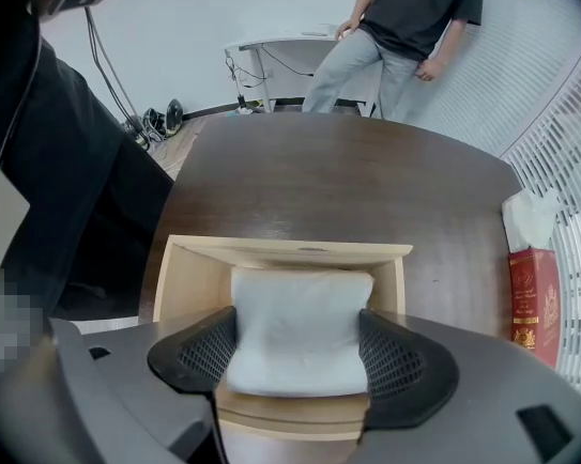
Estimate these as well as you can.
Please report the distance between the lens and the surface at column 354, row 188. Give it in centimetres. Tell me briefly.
That's 18.9 cm.

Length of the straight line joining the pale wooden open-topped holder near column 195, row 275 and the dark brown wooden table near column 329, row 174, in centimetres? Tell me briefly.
Approximately 18.5 cm.

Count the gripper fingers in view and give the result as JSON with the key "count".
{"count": 2}

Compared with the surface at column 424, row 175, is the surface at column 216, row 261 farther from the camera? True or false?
False.

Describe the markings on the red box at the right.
The red box has gold-coloured lettering and emblem-like designs on it.

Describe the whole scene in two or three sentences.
A gripper with two dark-padded fingers reaches over a pale wooden box holding a soft-looking white item, on a dark brown wooden table. A red box with white tissue sticking out of it stands at the right. In the background, a person in a dark top and light jeans is by a white table, with cables and dark objects on the floor nearby.

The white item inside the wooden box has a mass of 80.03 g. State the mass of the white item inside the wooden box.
The white item has a mass of 80.03 g.

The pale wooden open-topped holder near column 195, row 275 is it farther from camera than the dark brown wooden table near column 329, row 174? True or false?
False.

